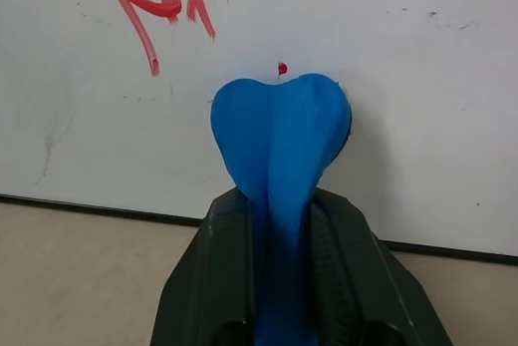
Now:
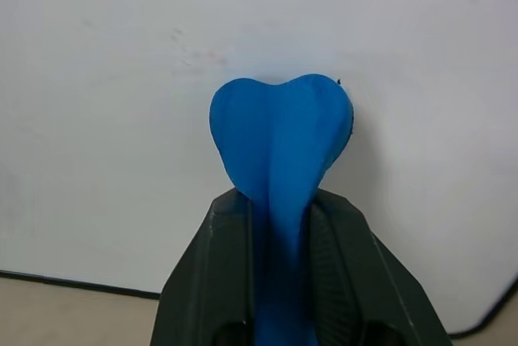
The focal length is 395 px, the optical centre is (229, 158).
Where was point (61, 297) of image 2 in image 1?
[108, 229]
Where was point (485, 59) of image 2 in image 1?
out of view
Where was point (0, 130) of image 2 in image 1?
[28, 18]
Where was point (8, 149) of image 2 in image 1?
[38, 43]
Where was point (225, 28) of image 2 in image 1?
out of view
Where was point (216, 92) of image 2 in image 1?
moved
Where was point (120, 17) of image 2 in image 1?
out of view
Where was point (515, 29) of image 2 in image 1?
out of view
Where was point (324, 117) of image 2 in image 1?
moved
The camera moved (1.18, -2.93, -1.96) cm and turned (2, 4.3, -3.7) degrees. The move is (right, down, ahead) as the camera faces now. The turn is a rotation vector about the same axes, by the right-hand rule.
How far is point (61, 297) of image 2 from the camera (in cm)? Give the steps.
Match in image 1: (108, 229)
Lens distortion: small
With the camera's turn undone = (108, 229) rotated by (-2, -4.3, 3.7) degrees = (69, 236)
Disparity in y = 236 - 297 = -61 px
Pixels from centre = 236 - 158 = 78 px
Depth = (focal length * move down - pixels from centre * move ahead) / disparity = (395 * (-2.93) - 78 * (-1.96)) / (-61) = (-1157.35 - (-152.88)) / (-61) = -1004.47 / (-61) = 16.5 cm
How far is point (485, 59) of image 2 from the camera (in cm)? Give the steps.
Match in image 1: out of view, so can't triangulate
Depth by eye ≈ 9.1 cm
